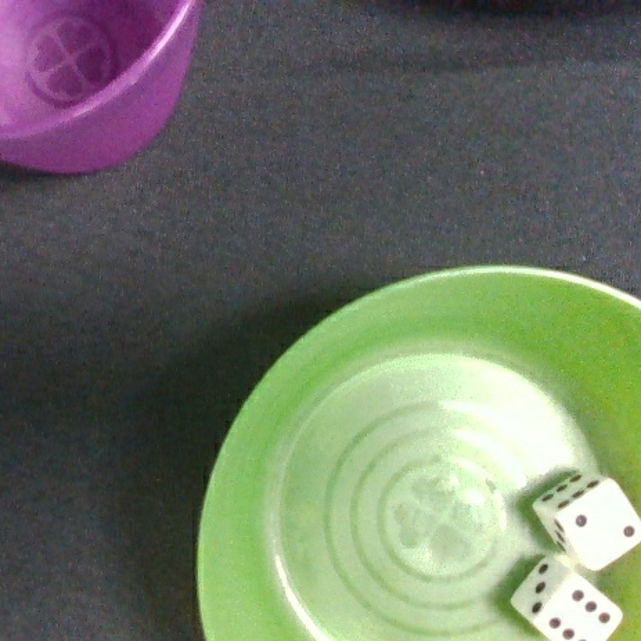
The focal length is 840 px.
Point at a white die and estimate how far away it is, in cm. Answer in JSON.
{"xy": [589, 515], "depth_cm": 20.2}
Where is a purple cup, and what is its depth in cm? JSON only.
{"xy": [58, 86], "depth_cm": 21.2}
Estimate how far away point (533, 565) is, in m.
0.21
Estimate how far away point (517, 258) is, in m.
0.21
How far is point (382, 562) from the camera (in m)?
0.21
